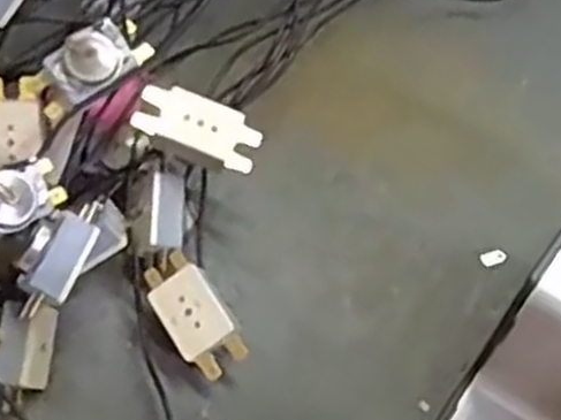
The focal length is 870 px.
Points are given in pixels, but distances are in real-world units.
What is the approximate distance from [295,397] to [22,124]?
0.180 meters

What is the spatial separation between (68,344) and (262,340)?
0.309ft

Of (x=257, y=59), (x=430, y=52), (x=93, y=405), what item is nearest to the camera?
(x=93, y=405)

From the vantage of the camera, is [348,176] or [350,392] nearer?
[350,392]

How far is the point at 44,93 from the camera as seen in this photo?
1.318ft

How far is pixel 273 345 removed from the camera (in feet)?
1.385

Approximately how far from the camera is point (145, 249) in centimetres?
41.9

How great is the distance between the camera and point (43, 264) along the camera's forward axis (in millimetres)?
372

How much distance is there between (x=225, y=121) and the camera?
41.6cm

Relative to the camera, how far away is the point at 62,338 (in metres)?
0.421

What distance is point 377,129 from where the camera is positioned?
498mm

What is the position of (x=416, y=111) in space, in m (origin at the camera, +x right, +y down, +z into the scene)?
(0.078, -0.057, 0.508)

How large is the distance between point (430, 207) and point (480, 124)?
2.85 inches

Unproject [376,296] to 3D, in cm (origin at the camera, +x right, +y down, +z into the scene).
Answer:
(4.6, 4.2, 43.0)

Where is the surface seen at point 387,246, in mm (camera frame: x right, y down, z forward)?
(54, 18, 445)

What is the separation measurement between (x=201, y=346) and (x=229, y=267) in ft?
0.187

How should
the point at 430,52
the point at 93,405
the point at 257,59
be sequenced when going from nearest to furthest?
the point at 93,405 < the point at 257,59 < the point at 430,52

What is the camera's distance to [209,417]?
40.5cm

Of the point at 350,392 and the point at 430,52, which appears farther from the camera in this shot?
the point at 430,52

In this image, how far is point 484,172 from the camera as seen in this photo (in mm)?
493

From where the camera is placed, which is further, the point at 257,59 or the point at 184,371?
the point at 257,59

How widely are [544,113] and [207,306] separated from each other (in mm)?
234

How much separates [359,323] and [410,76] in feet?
0.545
